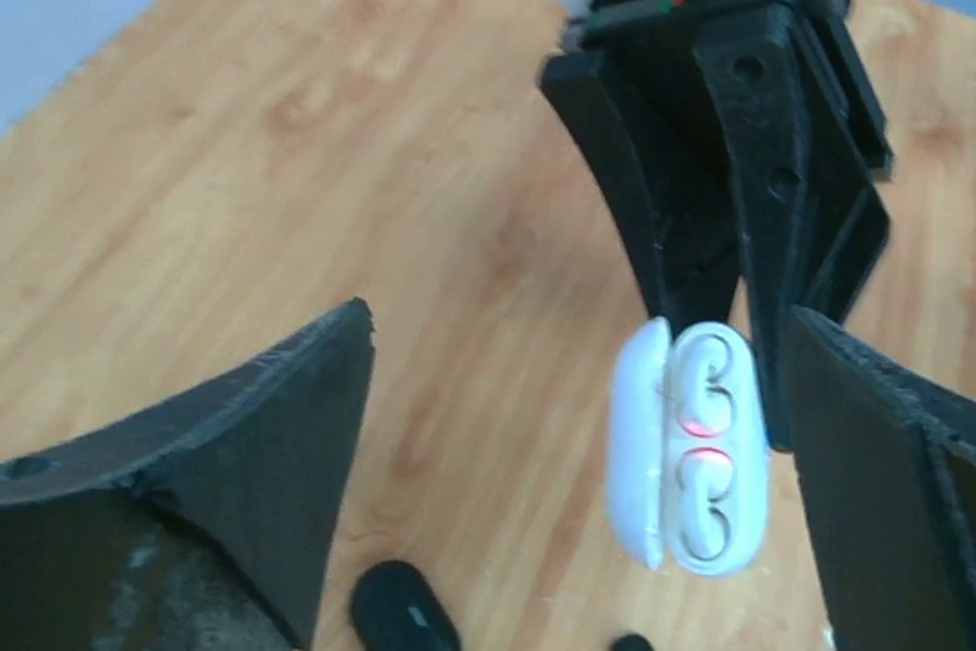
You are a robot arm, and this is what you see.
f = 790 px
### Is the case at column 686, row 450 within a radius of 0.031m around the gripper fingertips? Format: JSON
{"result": false}

